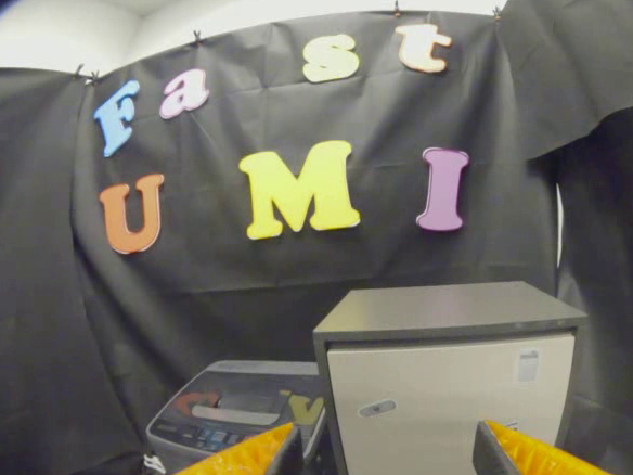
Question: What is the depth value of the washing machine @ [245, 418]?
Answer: It's 72.9 centimetres away.

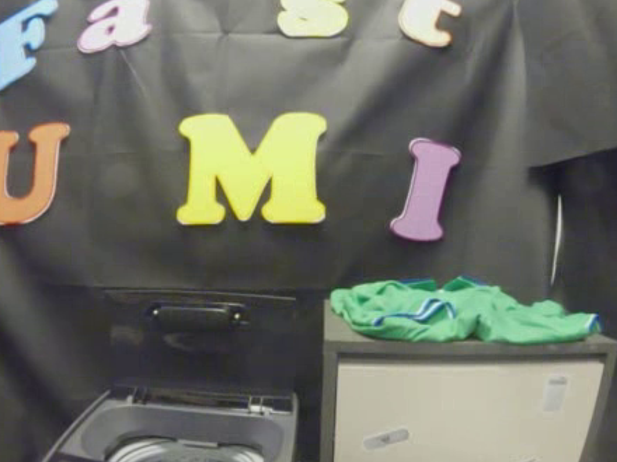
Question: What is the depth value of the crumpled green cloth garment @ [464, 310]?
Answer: It's 54.0 centimetres away.

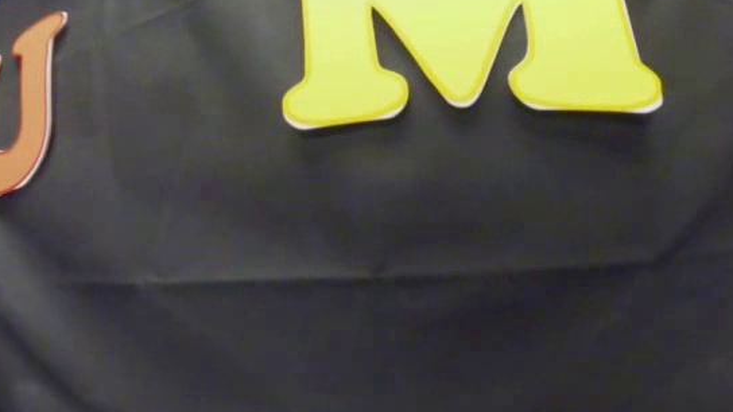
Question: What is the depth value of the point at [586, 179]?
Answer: It's 39.2 centimetres away.

